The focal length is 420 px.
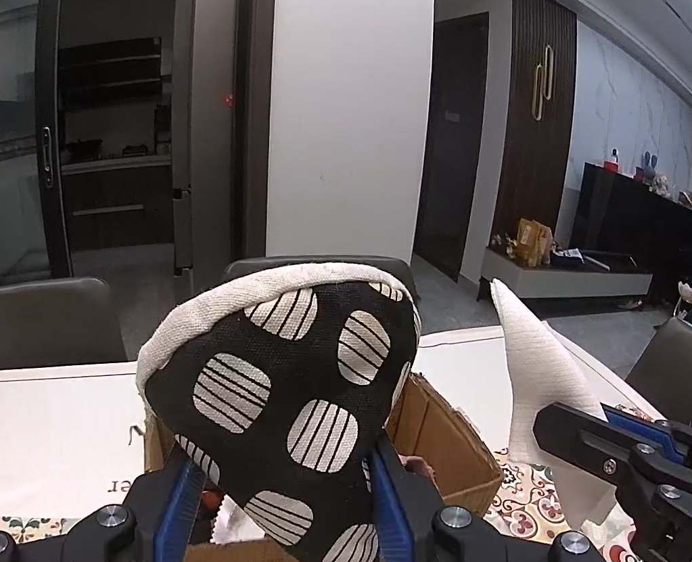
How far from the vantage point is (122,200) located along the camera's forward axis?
2.879 m

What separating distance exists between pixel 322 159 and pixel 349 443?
138.8 centimetres

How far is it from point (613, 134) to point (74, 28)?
4.374 meters

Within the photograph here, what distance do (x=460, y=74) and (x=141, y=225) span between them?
2.820 m

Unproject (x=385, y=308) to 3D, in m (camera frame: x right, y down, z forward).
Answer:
(0.010, 0.007, 0.106)

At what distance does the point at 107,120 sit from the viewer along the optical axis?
2.852 m

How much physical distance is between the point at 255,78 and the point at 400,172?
0.626m

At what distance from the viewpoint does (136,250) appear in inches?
120.30

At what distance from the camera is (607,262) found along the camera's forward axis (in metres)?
2.983

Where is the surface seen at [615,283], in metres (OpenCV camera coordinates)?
(2.205, -0.059, 2.880)

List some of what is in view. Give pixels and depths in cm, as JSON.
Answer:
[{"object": "black oven mitt", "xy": [288, 408], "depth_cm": 8.9}]

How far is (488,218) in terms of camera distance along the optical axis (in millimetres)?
2775

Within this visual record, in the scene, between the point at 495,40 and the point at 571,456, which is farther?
the point at 495,40

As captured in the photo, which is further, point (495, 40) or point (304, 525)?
point (495, 40)

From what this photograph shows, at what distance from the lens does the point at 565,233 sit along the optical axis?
9.846ft

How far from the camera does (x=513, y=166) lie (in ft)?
8.536

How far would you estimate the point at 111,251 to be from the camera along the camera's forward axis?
2996 mm

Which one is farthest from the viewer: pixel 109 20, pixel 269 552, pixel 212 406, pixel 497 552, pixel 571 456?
pixel 109 20
